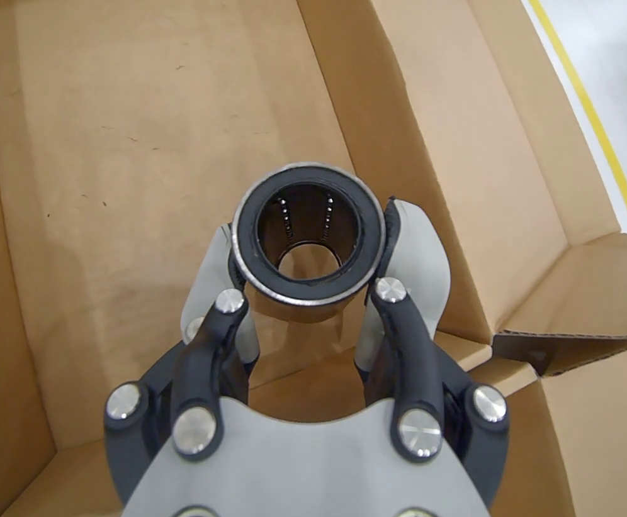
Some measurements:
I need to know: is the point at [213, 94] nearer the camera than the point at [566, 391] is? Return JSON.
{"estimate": false}
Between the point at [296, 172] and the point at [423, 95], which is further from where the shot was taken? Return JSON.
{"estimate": "point at [423, 95]"}
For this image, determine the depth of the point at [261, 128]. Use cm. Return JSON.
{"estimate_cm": 18.9}
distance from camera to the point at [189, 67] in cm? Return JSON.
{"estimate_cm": 18.1}
